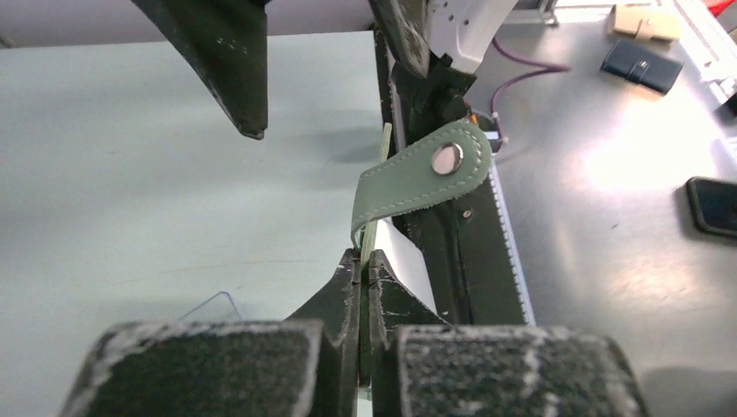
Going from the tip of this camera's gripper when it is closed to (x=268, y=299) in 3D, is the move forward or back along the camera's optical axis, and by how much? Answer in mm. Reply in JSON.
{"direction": "forward", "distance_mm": 281}

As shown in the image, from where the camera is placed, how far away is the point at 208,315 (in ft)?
1.38

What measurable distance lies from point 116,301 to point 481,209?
1.480 feet

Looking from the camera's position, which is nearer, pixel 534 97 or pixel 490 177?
pixel 490 177

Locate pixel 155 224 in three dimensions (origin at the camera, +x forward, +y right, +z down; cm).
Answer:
(47.8, -27.8, 2.0)

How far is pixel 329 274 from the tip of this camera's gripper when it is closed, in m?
0.31

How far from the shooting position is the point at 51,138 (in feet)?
1.80

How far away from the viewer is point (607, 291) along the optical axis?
0.43 meters

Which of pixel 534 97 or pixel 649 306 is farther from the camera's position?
pixel 534 97

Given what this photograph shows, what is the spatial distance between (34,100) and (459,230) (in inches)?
27.02

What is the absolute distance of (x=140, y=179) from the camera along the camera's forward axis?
0.51m

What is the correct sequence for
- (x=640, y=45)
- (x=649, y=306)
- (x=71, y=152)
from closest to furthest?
(x=649, y=306) < (x=71, y=152) < (x=640, y=45)

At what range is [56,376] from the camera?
15.39 inches

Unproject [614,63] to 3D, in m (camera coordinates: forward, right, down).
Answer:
(0.594, 0.390, -0.233)

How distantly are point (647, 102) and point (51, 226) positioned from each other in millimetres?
865

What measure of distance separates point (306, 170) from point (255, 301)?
0.19 m

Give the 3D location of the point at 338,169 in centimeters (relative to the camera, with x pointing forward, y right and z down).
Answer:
(51.9, -4.5, -5.4)

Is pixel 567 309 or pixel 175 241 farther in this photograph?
pixel 175 241

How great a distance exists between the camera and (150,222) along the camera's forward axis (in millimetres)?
479

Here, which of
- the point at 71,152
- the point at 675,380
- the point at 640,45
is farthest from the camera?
the point at 640,45

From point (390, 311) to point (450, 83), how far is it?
1.210 ft

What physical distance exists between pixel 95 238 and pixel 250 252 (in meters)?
0.20

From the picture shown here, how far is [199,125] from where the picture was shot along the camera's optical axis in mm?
558

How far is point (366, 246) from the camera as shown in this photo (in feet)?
0.43

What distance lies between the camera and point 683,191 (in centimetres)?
49.4

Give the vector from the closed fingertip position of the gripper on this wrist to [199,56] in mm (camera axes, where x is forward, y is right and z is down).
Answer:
(16, -75, -87)

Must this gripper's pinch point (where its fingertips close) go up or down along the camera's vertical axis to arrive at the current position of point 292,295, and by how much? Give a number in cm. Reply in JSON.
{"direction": "down", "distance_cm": 8.1}
